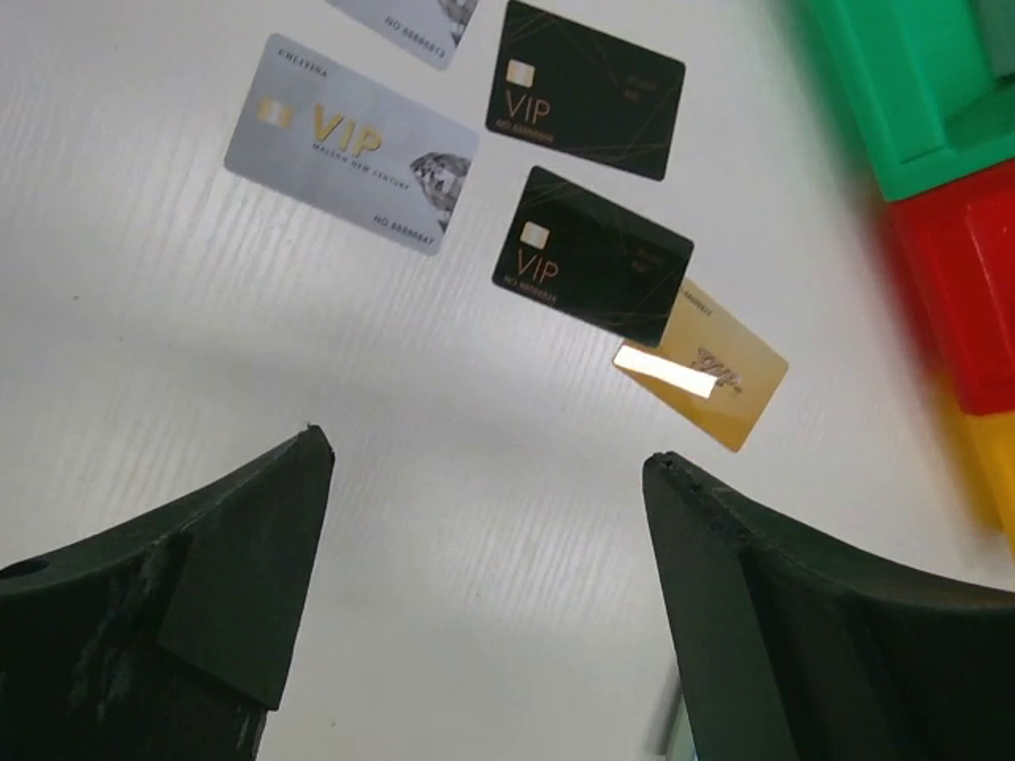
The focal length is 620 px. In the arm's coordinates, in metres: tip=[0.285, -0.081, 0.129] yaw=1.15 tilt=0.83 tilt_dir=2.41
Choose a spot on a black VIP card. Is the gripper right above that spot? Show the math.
Black VIP card: pixel (579, 254)
Going straight down, the gripper lands at: (407, 408)
Gap right in the picture ≈ 0.075 m
Gap up in the picture ≈ 0.065 m
Picture right, in the arm's axes = (cos(yaw), sin(yaw)) = (cos(1.15), sin(1.15)) = (0.408, 0.913)
Picture up, in the arm's axes = (-sin(yaw), cos(yaw)) = (-0.913, 0.408)
Move = gap right × picture right + gap up × picture up = 0.075 × (0.408, 0.913) + 0.065 × (-0.913, 0.408) = (-0.029, 0.095) m
Target = tip + move = (0.285, -0.081) + (-0.029, 0.095) = (0.256, 0.014) m
Distance to move = √((-0.029)² + 0.095²) = 0.099 m
Lined up (within 0.02 m)? 0.099 ≥ 0.02, so no
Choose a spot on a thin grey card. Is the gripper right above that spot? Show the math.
Thin grey card: pixel (424, 27)
Going straight down, the gripper lands at: (407, 408)
Gap right in the picture ≈ 0.008 m
Gap up in the picture ≈ 0.150 m
Picture right, in the arm's axes = (cos(yaw), sin(yaw)) = (cos(1.15), sin(1.15)) = (0.408, 0.913)
Picture up, in the arm's axes = (-sin(yaw), cos(yaw)) = (-0.913, 0.408)
Move = gap right × picture right + gap up × picture up = 0.008 × (0.408, 0.913) + 0.150 × (-0.913, 0.408) = (-0.134, 0.069) m
Target = tip + move = (0.285, -0.081) + (-0.134, 0.069) = (0.151, -0.012) m
Distance to move = √((-0.134)² + 0.069²) = 0.151 m
Lined up (within 0.02 m)? 0.151 ≥ 0.02, so no
